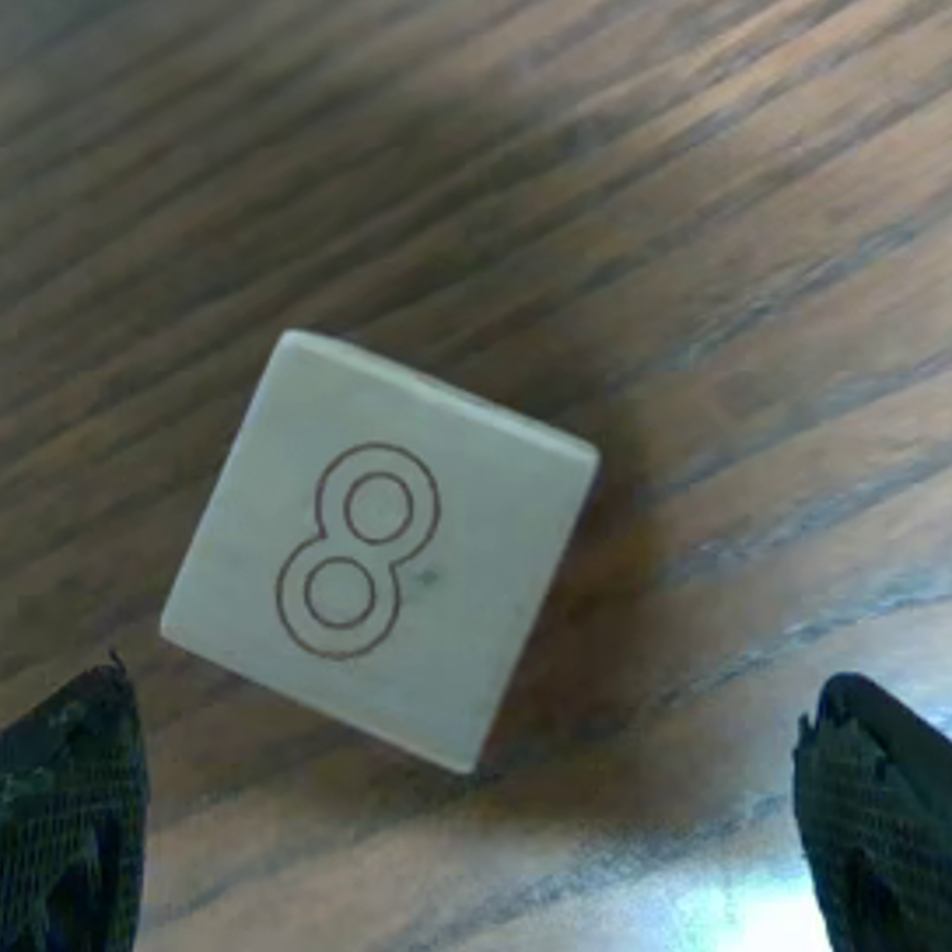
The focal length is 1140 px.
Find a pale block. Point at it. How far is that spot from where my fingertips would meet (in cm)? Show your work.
Where the fingertips would meet: at (461, 733), depth ≈ 9.5 cm
Pale block: at (400, 498), depth ≈ 9.7 cm
Ahead = object depth − fingertip depth = 9.7 − 9.5 = 0.2 cm
Right of the fingertips ≈ -0.5 cm
Down from the fingertips ≈ -1.9 cm
Straight-line distance = √(ahead² + right² + down²) = √(0.2² + (-0.5)² + (-1.9)²) = 2.0 cm
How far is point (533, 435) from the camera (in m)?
0.097
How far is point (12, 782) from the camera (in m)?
0.072
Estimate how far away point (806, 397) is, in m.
0.128
